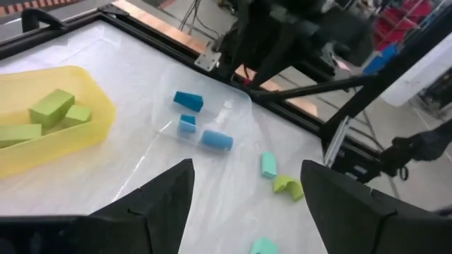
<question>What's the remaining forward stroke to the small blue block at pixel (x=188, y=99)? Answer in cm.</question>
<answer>Around 41.0 cm forward.</answer>
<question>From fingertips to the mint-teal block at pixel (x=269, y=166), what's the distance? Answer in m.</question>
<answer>Around 0.403 m, I'd say.</answer>
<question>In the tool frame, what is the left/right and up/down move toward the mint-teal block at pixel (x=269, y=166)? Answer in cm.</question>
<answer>To center the mint-teal block at pixel (x=269, y=166) on the tool axis, the gripper moves 7.9 cm right and 19.1 cm down.</answer>
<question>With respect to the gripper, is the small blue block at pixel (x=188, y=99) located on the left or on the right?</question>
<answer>From what I can see, left.</answer>
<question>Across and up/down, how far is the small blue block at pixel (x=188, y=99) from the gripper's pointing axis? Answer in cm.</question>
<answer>The gripper should go 10.0 cm left and 5.8 cm down.</answer>
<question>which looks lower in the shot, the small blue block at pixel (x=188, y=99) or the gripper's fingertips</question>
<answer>The gripper's fingertips are lower in the shot.</answer>
